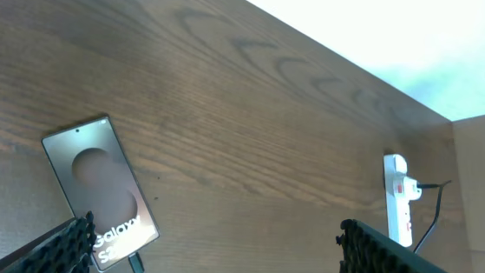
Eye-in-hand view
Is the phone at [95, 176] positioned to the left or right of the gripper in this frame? Left
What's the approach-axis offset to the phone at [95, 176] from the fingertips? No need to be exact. 20cm
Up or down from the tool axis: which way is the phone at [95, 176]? Down
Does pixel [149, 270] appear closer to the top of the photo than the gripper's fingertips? No
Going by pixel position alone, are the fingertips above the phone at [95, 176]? No
